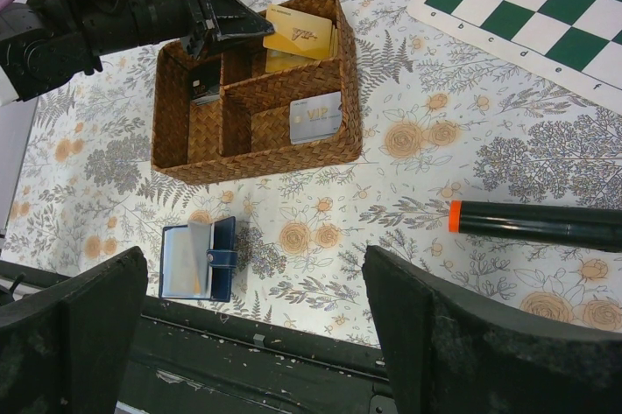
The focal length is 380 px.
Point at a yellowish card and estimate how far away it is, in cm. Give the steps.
Pixel: (300, 38)
Edges: (274, 27), (329, 40)
Span in pixels = sqrt((329 - 274)**2 + (40 - 27)**2) = 57 px
Physical span ~ 7.0 cm
Depth = focal length * physical span / span in pixels = 380 * 7.0 / 57 = 46.7 cm
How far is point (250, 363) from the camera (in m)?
0.464
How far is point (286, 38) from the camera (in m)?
0.456
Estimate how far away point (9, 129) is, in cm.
82.6
